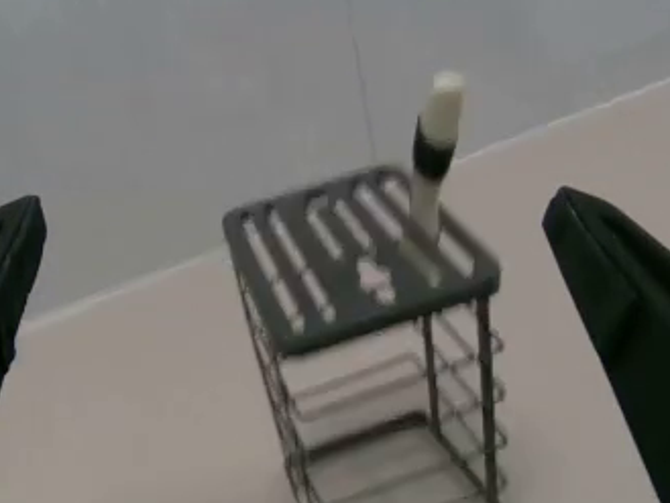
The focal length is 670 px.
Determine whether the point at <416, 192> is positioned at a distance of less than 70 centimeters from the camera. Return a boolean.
True
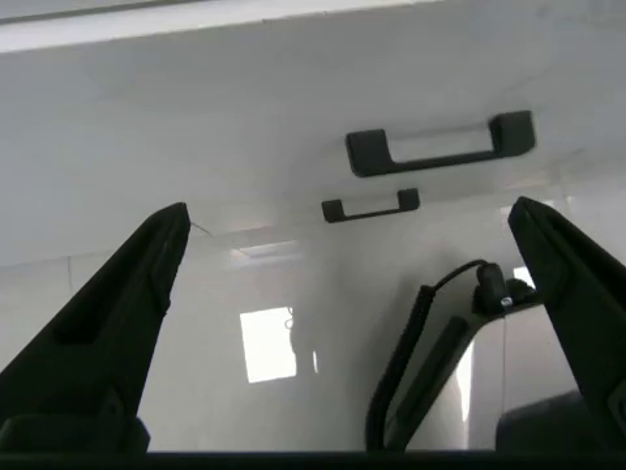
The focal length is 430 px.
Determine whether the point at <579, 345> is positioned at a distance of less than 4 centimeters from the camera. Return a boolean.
False
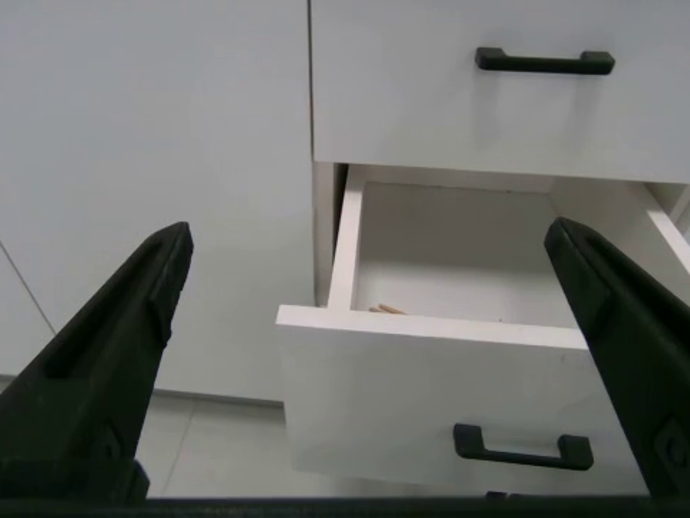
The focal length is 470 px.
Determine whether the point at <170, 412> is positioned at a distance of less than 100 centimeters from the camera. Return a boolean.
True
